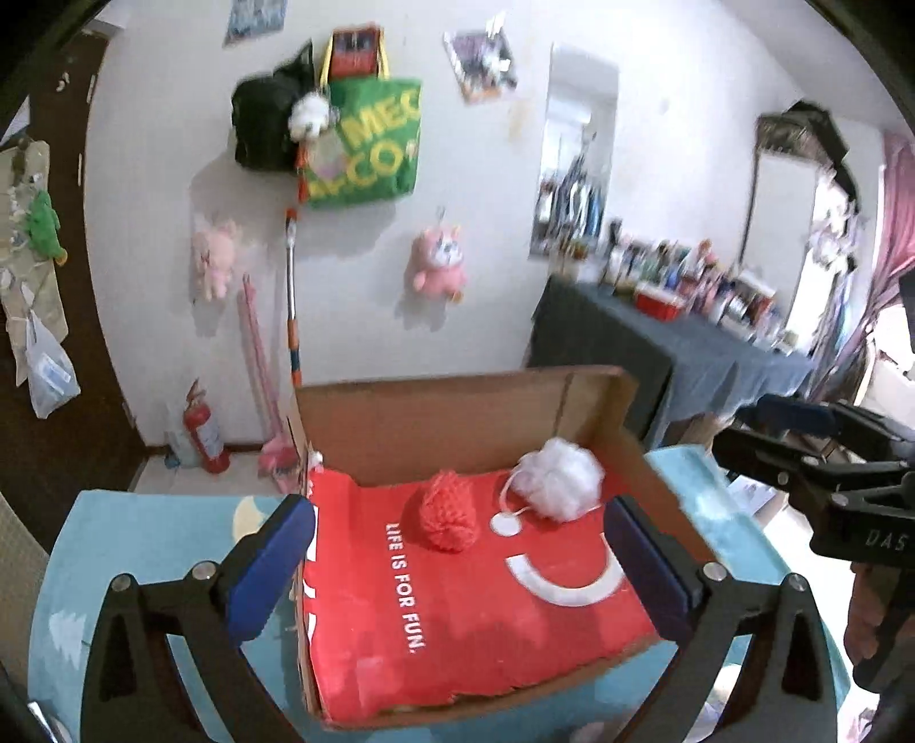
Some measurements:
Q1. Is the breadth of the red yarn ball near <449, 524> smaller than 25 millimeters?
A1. nope

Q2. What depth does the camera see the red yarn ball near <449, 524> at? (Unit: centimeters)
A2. Roughly 30.6 centimeters from the viewpoint.

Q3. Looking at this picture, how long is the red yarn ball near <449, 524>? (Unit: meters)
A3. My estimate is 0.080 meters.

